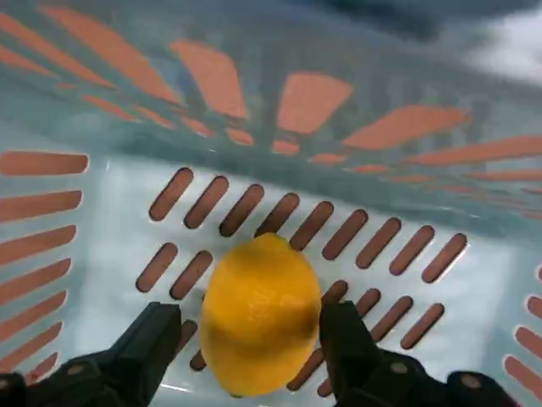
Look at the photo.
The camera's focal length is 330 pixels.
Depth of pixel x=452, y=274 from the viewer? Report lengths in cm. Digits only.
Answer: 20.7
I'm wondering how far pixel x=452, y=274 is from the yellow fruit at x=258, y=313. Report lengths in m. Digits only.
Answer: 0.134
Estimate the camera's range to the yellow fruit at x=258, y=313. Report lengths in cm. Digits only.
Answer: 14.8
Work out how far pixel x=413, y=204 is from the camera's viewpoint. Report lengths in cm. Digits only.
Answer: 19.9
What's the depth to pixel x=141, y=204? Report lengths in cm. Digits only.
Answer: 19.8
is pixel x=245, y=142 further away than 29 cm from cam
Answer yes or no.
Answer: no
